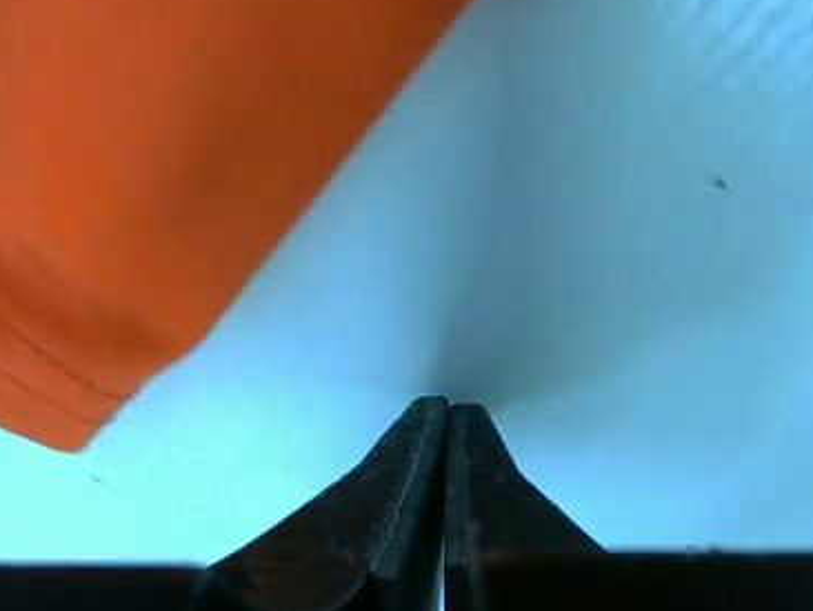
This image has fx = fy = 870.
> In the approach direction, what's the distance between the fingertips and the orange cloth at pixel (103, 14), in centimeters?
1.2 centimeters
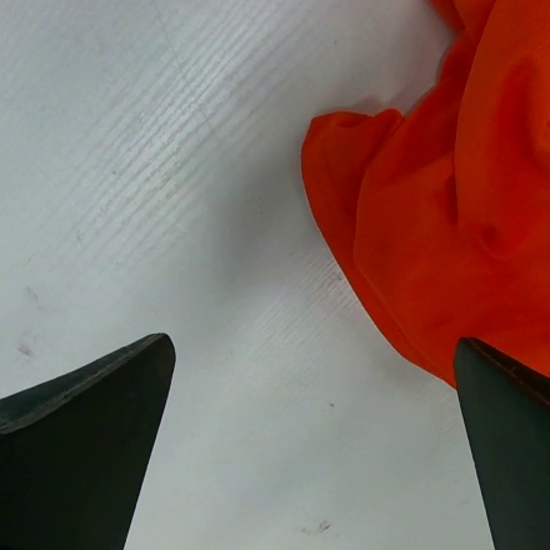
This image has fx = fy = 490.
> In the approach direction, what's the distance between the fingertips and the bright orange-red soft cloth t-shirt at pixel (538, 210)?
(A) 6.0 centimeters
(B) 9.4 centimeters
A
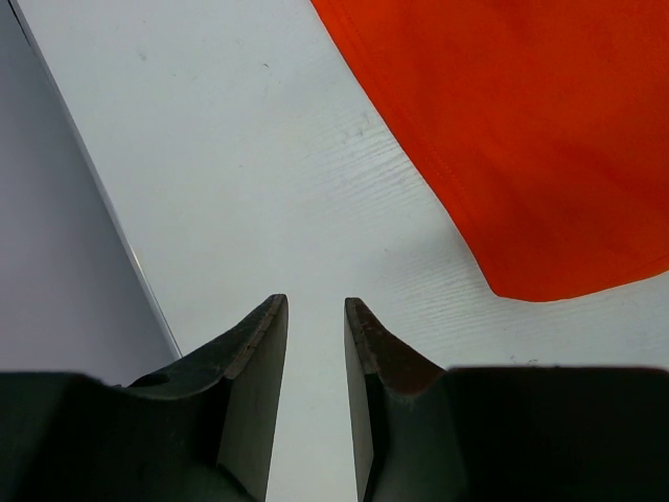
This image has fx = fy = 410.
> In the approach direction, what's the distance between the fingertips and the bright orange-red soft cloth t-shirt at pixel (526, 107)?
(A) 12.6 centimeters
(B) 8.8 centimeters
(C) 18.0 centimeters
A
